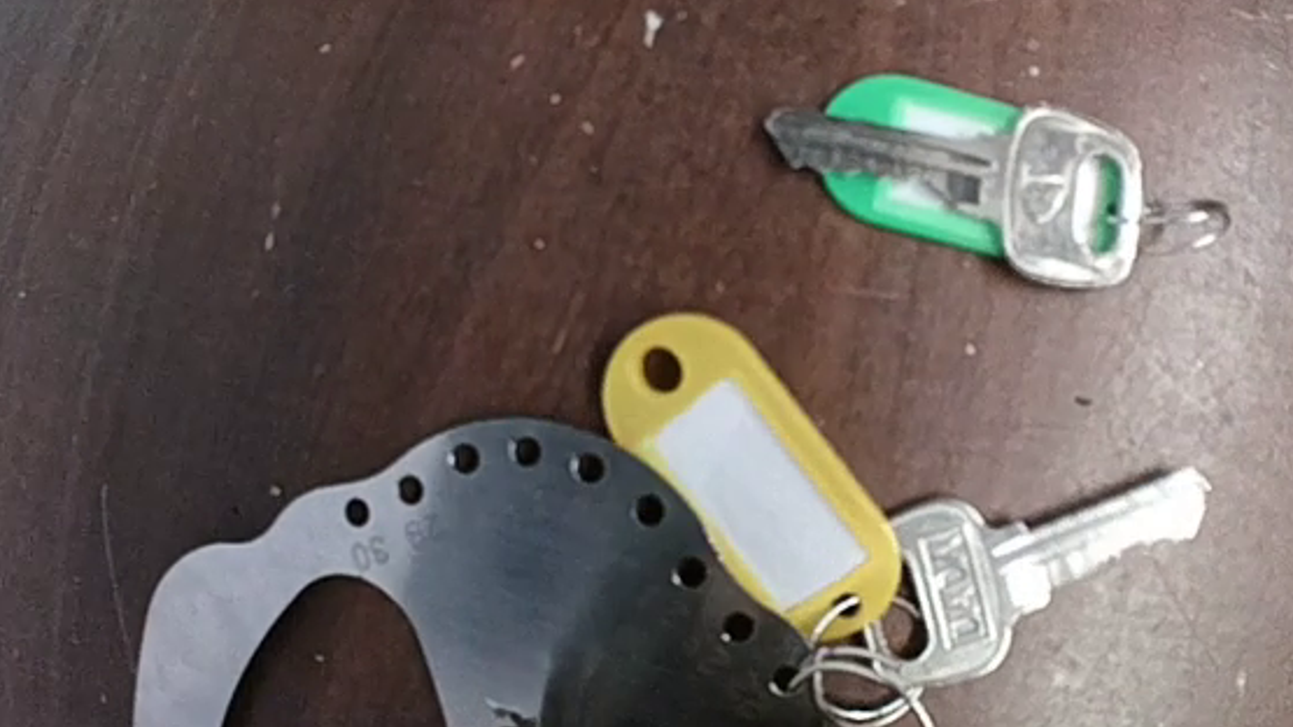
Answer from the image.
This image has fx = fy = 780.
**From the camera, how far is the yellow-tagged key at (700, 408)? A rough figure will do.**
10cm

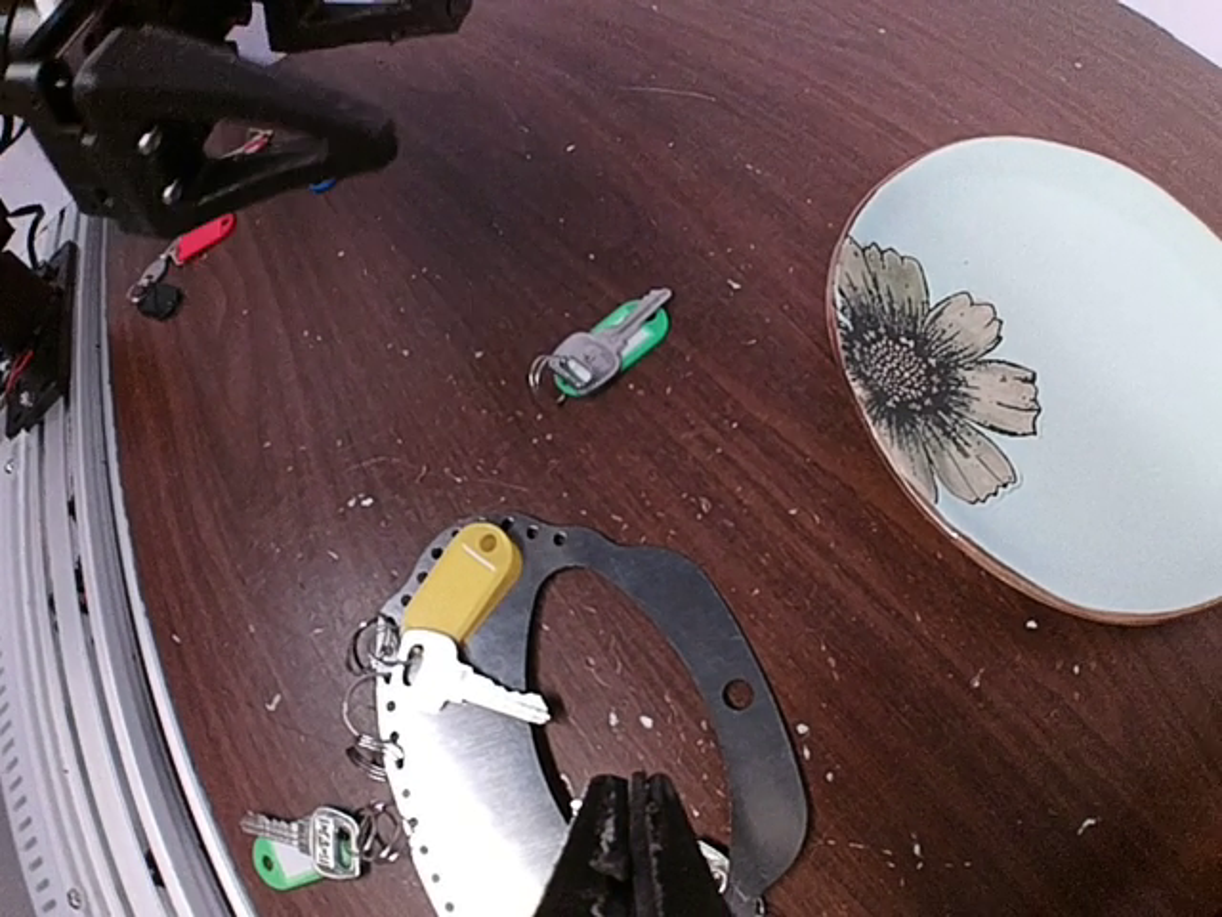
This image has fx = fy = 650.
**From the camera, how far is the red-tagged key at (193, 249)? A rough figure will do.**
33cm

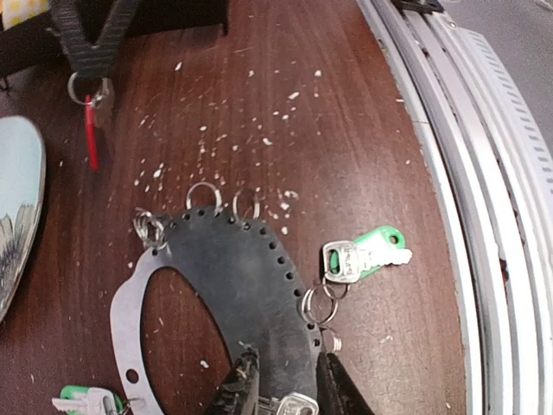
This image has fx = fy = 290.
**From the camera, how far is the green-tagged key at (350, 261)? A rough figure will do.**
16cm

